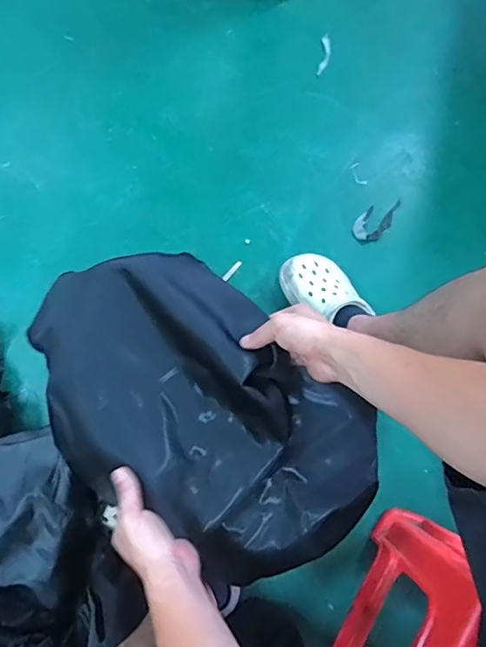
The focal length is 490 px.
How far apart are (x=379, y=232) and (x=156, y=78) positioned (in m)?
0.56

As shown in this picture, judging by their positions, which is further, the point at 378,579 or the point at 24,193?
the point at 24,193

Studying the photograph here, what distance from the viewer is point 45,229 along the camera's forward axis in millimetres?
933

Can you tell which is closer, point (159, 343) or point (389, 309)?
point (159, 343)

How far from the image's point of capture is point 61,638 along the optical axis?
0.66 m

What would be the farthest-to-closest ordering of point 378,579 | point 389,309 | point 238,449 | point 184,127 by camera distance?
point 184,127
point 389,309
point 378,579
point 238,449

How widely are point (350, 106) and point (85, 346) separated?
0.74m

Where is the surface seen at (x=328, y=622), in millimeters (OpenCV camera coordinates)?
(132, 464, 769)

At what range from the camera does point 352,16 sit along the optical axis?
1.06 meters

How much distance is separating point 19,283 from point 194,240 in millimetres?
331

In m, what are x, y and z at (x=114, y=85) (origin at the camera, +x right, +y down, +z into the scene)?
(-0.267, -0.494, 1.007)

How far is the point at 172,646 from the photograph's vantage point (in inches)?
16.29

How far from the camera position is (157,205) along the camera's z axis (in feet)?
3.08

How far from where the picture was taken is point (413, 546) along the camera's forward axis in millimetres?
697

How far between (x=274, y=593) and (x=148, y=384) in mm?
434

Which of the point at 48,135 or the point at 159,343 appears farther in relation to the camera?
the point at 48,135

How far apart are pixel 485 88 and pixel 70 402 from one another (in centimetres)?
100.9

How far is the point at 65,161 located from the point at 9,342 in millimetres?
368

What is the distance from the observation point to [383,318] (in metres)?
0.74

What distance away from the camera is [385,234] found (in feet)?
3.07

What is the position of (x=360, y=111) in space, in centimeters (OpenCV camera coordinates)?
(24.3, -43.9, 100.5)

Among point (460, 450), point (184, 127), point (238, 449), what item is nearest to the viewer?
point (460, 450)

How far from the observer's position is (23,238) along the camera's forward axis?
0.93 meters
